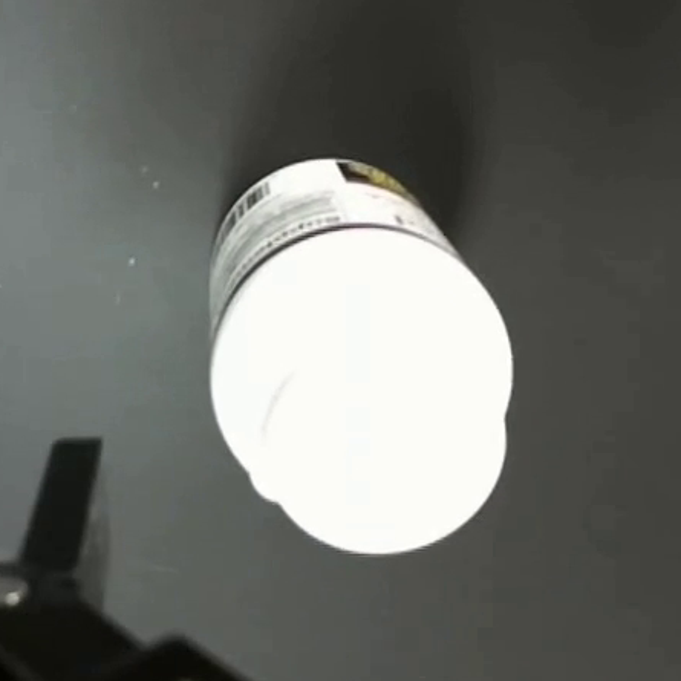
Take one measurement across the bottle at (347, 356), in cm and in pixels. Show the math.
True size ~ 5.2 cm
Edge pixels: (211, 356), (510, 356)
Size in the image = 510 - 211 = 299 px
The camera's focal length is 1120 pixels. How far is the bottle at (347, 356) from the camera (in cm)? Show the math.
Depth = focal length * true size / size in the image = 1120 * 5.2 / 299 = 19.5 cm
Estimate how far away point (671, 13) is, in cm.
25.7
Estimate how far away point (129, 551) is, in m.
0.31
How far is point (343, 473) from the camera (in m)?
0.19
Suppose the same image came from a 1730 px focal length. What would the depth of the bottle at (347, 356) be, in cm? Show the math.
Depth = focal length * true size / size in the image = 1730 * 5.2 / 299 = 30.1 cm
